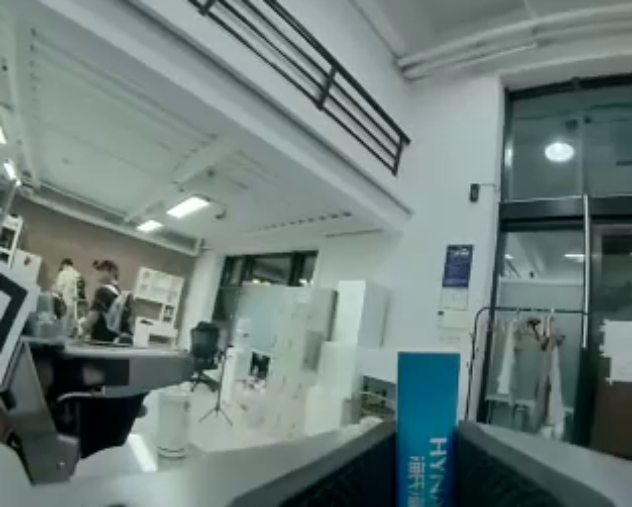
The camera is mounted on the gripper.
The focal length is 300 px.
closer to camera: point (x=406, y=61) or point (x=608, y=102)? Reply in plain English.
It's point (x=608, y=102).
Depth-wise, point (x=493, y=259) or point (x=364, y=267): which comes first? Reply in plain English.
Looks like point (x=493, y=259).
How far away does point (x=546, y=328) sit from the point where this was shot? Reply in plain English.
5.8 feet or so.
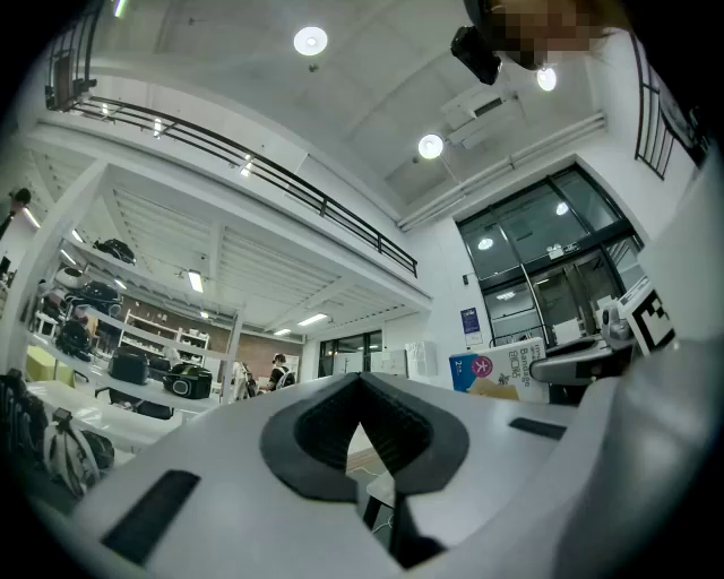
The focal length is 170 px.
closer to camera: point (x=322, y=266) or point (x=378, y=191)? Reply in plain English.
It's point (x=322, y=266).
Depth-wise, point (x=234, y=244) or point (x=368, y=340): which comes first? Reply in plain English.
Looks like point (x=234, y=244).
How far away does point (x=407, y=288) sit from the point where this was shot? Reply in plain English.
9.4 feet or so.
